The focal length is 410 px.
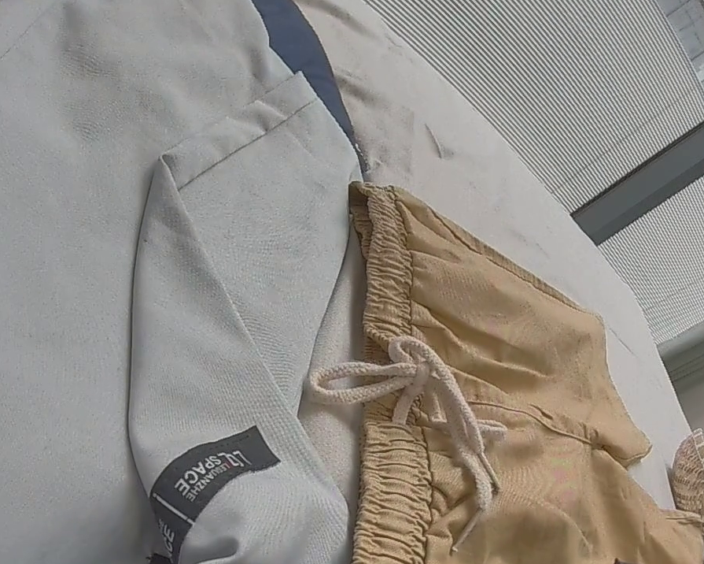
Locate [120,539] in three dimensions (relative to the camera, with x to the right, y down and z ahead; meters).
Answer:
(-0.065, 0.065, 0.089)

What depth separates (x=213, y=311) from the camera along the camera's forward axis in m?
0.156

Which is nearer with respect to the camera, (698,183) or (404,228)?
(404,228)

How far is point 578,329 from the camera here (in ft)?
1.251

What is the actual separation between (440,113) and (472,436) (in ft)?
2.190

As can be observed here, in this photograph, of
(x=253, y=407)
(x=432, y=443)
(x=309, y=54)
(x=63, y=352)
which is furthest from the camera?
(x=309, y=54)

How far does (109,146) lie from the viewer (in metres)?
0.164

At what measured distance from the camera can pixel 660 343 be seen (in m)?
1.577

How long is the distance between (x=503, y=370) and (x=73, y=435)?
0.827 feet

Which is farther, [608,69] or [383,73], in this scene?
[608,69]

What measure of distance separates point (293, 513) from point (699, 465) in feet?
2.070

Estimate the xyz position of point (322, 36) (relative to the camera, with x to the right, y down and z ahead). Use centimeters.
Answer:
(-4.5, -32.0, 51.1)

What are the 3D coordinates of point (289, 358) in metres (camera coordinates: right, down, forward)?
(-0.027, 0.032, 0.173)

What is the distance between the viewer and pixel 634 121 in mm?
1173

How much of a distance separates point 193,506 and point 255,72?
0.833 feet

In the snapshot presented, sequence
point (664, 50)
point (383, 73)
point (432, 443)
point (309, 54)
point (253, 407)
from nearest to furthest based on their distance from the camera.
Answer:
point (253, 407) → point (432, 443) → point (309, 54) → point (383, 73) → point (664, 50)

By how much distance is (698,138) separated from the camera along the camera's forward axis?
3.699ft

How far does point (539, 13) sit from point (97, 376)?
134.4 cm

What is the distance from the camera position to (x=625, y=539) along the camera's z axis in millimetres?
261

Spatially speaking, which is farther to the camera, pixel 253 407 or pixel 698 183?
pixel 698 183

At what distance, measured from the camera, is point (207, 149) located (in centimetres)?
20.5

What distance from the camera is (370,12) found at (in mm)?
949

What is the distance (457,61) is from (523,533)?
1.245m
